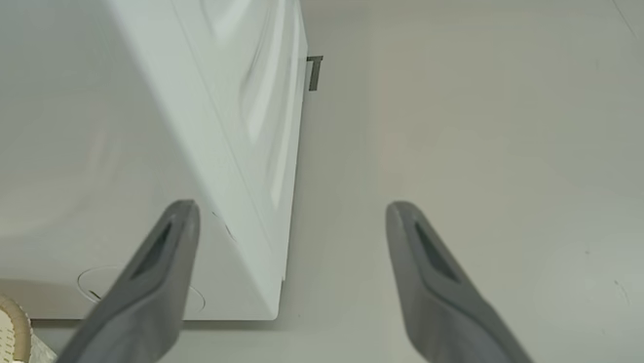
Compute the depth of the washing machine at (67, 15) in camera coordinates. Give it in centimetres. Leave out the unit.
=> 20.5
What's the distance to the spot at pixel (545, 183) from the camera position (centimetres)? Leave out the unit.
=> 57.9
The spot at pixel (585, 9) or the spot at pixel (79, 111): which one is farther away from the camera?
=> spot at pixel (585, 9)
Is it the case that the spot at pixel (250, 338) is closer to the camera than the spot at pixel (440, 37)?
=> Yep.
